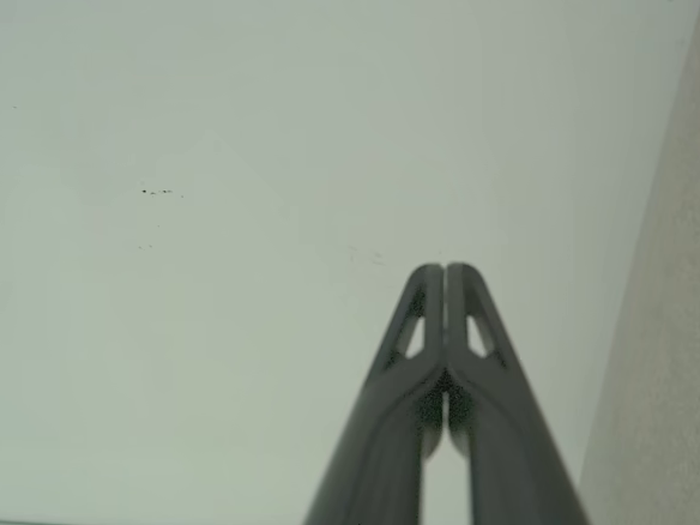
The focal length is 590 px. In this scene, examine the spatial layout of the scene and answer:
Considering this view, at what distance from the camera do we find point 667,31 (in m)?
0.494

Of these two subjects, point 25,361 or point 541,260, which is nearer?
point 541,260

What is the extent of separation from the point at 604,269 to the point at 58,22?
0.623 meters

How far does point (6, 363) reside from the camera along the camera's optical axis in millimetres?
831

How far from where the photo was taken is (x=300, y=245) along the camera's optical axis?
0.669m

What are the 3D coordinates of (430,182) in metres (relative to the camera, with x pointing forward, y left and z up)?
(0.624, -0.087, 0.087)

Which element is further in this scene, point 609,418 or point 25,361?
point 25,361

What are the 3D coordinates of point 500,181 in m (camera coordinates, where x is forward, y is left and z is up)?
(0.614, -0.161, 0.088)

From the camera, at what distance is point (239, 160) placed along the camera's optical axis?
632mm

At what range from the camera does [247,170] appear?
0.636m

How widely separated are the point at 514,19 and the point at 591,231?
9.98 inches

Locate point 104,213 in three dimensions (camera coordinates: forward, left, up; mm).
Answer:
(680, 264, 54)

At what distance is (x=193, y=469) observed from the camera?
0.888m

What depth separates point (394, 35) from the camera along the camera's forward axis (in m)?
0.545

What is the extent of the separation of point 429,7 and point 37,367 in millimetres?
673

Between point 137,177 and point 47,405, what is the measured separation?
0.399m

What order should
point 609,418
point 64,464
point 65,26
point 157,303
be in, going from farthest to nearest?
point 64,464
point 157,303
point 65,26
point 609,418

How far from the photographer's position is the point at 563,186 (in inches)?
23.84

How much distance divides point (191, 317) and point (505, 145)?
0.421 metres

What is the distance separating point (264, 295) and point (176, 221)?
0.417 feet

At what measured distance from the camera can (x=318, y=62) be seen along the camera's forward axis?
57.3cm

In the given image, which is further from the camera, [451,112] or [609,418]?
[451,112]

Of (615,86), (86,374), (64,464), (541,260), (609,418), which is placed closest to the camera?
(609,418)
